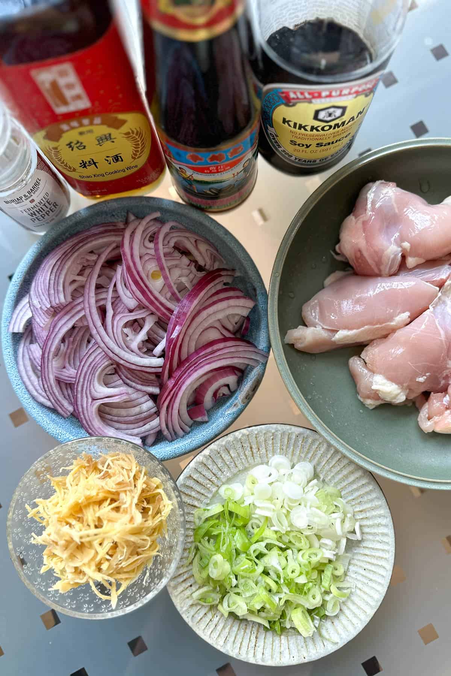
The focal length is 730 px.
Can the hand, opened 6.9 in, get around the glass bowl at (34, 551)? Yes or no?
Yes.
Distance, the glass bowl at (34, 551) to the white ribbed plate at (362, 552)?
7.7 in.
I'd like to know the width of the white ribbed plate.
5.7 in.
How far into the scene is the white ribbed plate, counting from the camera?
17.5 in.
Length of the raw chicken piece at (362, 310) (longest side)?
4.3 in.
